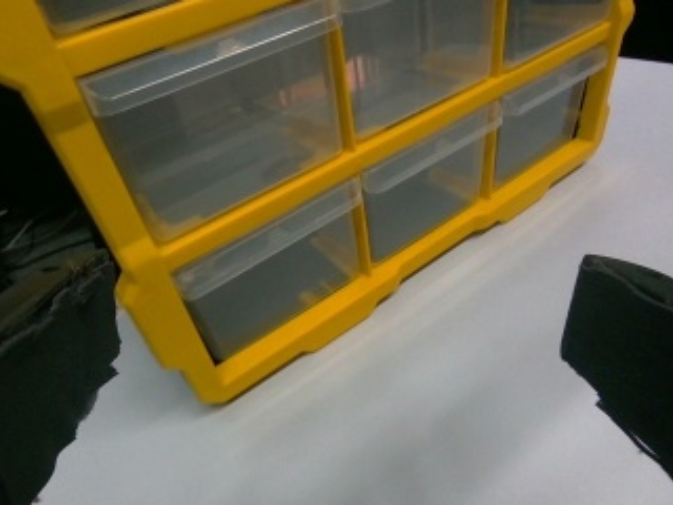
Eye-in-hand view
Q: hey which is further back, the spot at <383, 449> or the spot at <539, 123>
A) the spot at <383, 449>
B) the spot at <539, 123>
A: B
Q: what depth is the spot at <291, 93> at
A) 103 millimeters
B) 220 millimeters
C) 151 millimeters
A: B
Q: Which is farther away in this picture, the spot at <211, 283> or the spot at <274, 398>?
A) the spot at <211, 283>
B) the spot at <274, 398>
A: B
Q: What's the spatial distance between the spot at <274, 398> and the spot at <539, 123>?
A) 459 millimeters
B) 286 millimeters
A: B
